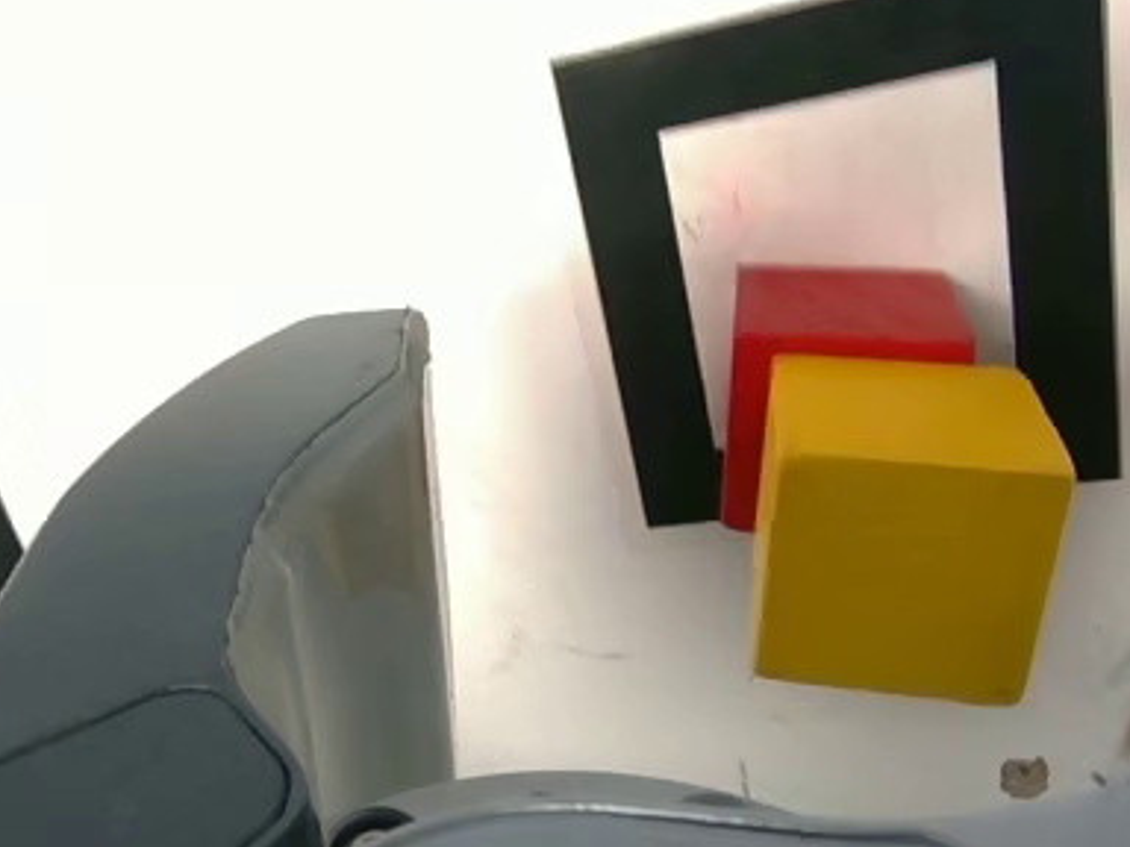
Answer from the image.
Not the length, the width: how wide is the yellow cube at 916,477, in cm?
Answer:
4.1 centimetres
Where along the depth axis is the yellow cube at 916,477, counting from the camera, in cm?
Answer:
16.4 centimetres
